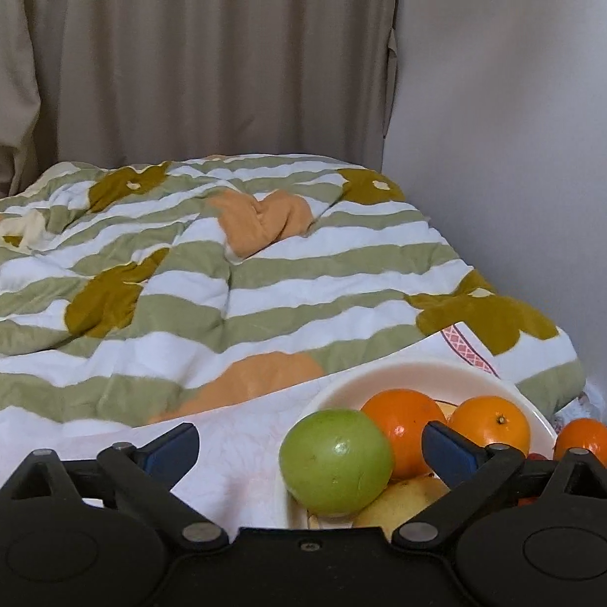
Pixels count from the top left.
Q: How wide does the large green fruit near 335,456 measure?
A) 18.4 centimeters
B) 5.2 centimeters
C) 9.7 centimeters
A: B
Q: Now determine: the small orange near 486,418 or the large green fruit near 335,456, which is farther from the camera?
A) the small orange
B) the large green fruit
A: A
